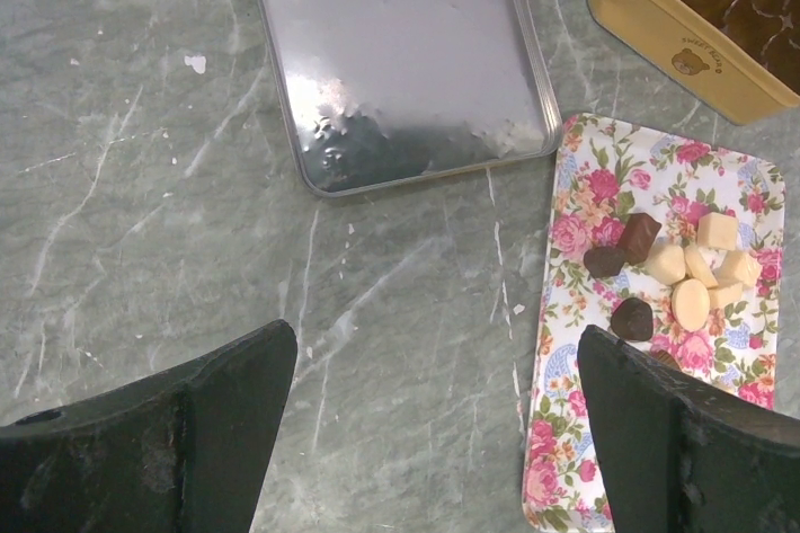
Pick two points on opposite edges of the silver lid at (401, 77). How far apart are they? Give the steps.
Actual size ≈ 18.8 cm
Edge pixels: (281, 101), (539, 51)
Size in the image = √((539 − 281)² + (101 − 51)²) = 263 px
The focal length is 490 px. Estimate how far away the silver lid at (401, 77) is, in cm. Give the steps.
Distance from the camera = focal length × actual size / size in the image = 490 × 18.8 / 263 = 35.0 cm
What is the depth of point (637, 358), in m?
0.110
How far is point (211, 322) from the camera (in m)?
0.290
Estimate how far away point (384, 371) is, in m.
0.319
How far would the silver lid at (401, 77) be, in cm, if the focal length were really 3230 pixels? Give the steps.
Distance from the camera = focal length × actual size / size in the image = 3230 × 18.8 / 263 = 230.9 cm
